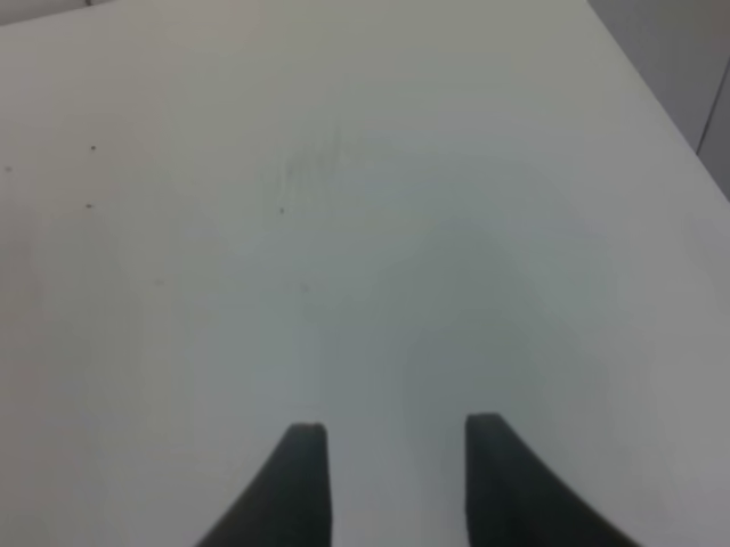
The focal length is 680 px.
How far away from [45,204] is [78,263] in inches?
2.95

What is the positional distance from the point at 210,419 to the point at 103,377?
7.7 cm

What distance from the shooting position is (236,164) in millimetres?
514

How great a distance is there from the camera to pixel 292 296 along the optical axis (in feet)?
1.415

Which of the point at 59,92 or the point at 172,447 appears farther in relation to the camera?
the point at 59,92

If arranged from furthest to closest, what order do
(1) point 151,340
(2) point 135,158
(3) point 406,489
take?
1. (2) point 135,158
2. (1) point 151,340
3. (3) point 406,489

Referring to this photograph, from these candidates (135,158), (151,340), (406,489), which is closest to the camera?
(406,489)

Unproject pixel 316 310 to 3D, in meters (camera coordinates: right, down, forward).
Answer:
(-0.028, 0.020, 0.422)

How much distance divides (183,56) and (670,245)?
431 millimetres

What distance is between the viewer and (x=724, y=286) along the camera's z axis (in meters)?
0.400

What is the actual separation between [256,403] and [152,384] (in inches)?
2.60

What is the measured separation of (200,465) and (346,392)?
0.087 meters

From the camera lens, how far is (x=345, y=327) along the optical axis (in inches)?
16.21

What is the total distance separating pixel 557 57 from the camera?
1.791 ft

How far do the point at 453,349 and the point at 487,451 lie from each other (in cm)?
29.5

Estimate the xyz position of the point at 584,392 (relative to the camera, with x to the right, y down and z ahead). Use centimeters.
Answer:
(11.8, 6.1, 36.9)

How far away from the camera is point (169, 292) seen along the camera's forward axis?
44.6 cm

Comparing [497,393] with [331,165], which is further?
[331,165]

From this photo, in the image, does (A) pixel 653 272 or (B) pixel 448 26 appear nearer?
(A) pixel 653 272

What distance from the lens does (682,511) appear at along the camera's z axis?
326 millimetres

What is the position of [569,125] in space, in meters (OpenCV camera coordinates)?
(0.149, -0.109, 0.497)

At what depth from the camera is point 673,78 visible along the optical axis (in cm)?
54.8

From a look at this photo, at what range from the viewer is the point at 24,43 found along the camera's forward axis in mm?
651
